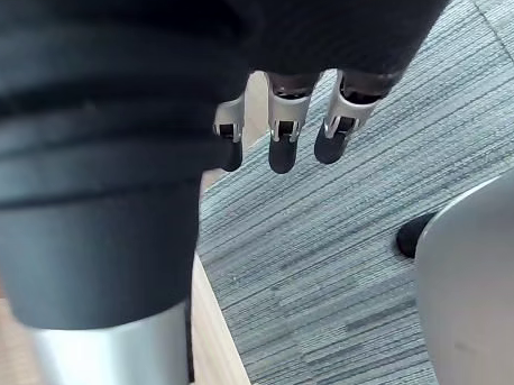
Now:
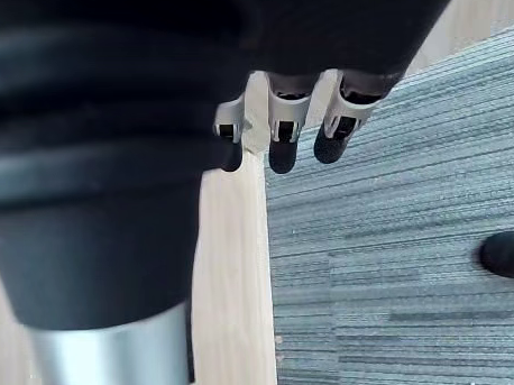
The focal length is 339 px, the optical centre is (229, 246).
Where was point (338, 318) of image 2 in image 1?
[302, 345]
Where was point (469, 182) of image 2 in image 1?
[365, 188]
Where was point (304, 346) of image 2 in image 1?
[282, 384]
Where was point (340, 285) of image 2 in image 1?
[293, 314]
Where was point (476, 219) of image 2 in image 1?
[383, 217]
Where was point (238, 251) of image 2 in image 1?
hidden
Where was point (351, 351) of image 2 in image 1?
[326, 373]
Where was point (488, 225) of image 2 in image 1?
[395, 219]
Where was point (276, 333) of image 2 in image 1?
[253, 382]
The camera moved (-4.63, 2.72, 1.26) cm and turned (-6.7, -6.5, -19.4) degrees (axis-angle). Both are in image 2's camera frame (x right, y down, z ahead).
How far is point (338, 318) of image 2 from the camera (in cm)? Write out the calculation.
In image 1: (302, 345)
Lens distortion: small
With the camera's turn undone = (302, 345) rotated by (6.7, 6.5, 19.4) degrees = (309, 331)
Disparity in x = 309 - 338 = -29 px
Pixels from centre = 309 - 229 = 80 px
Depth = (focal length · move right - pixels from centre · move ahead) / disparity = (339 · (-4.63) - 80 · 1.26) / (-29) = (-1569.57 - 100.8) / (-29) = -1670.37 / (-29) = 57.6 cm
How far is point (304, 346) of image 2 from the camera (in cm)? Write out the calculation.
In image 1: (282, 384)
Lens distortion: small
With the camera's turn undone = (282, 384) rotated by (6.7, 6.5, 19.4) degrees = (277, 358)
Disparity in x = 277 - 304 = -27 px
Pixels from centre = 277 - 229 = 48 px
Depth = (focal length · move right - pixels from centre · move ahead) / disparity = (339 · (-4.63) - 48 · 1.26) / (-27) = (-1569.57 - 60.48) / (-27) = -1630.05 / (-27) = 60.4 cm
